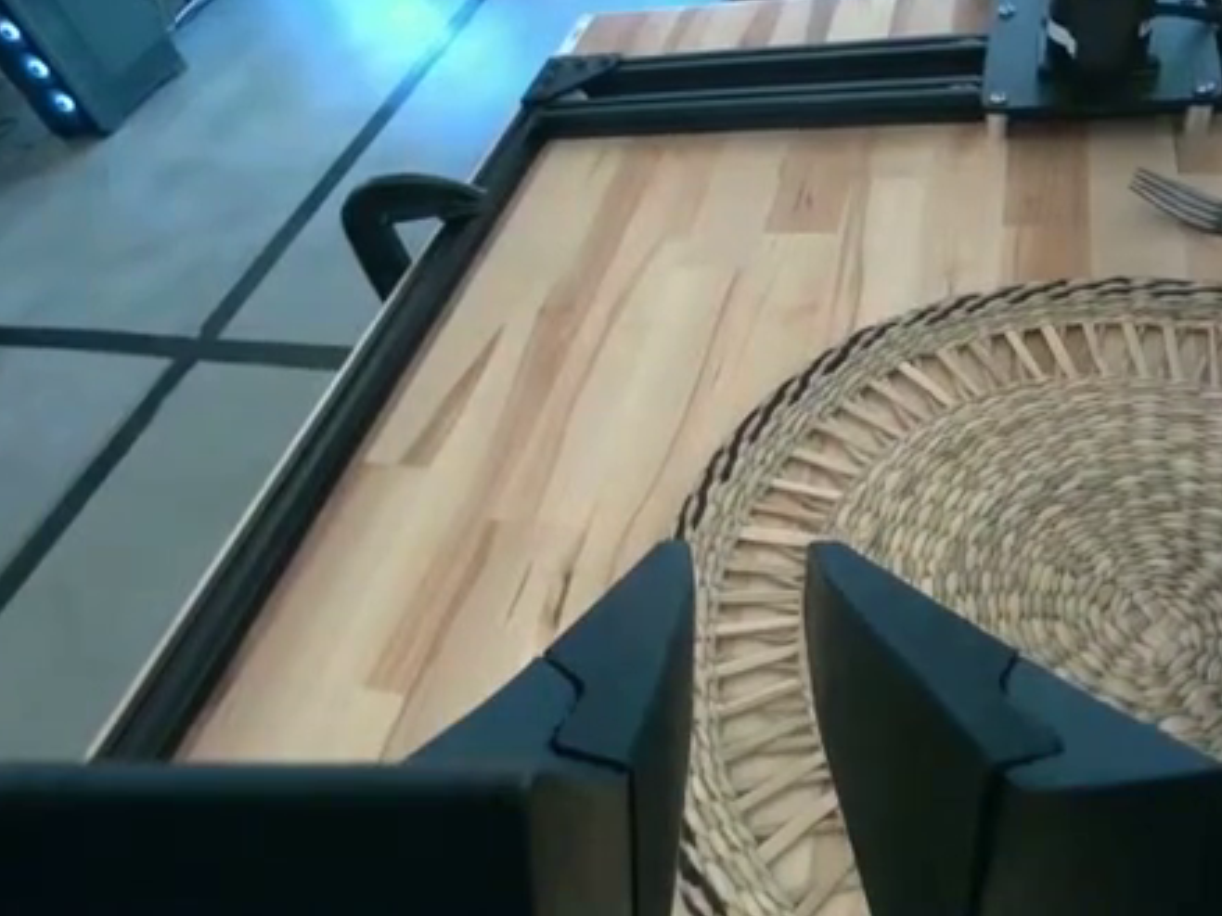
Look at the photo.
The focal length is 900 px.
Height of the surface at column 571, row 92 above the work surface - 0.7 in.
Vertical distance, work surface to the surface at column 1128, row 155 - 0.0 in.
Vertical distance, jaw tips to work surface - 9.2 in.
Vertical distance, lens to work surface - 13.0 in.
